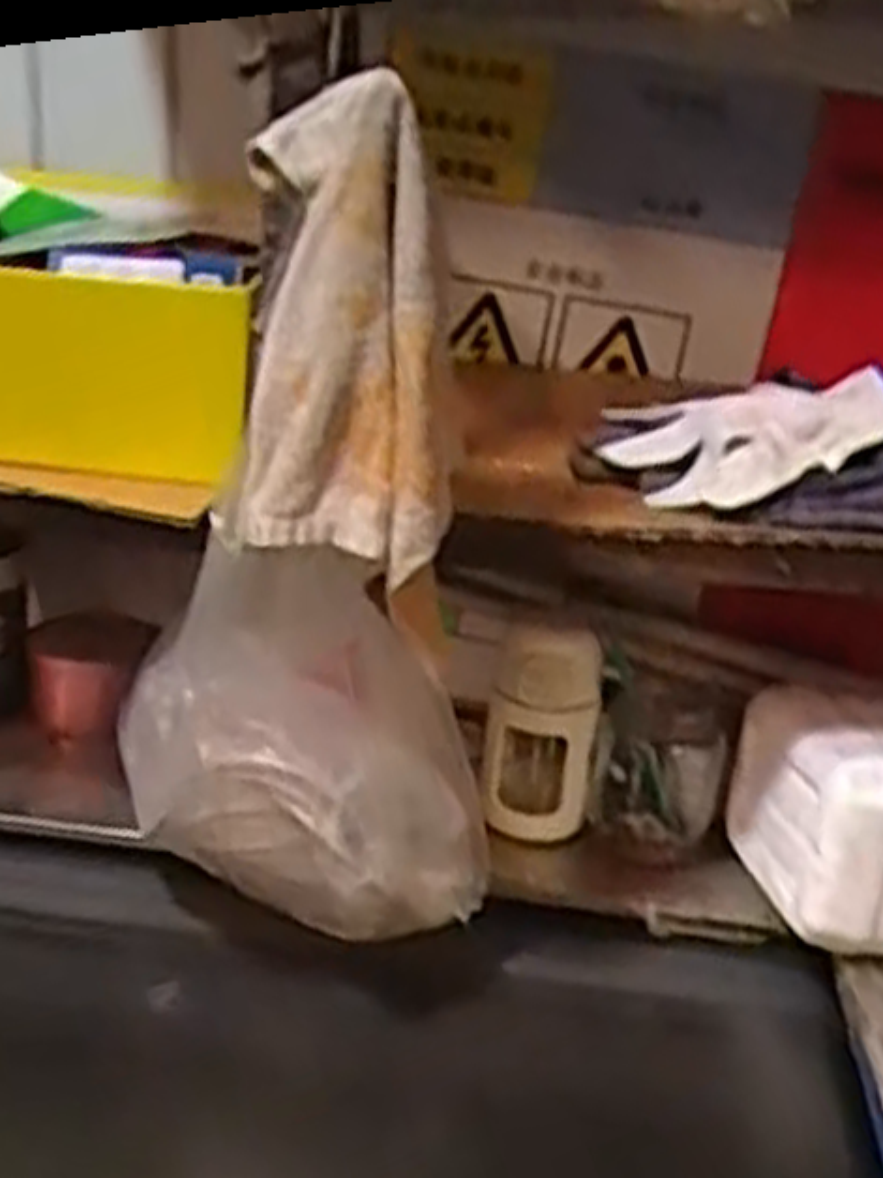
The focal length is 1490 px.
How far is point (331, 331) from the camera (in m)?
0.698
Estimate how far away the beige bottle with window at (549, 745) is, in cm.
103.1
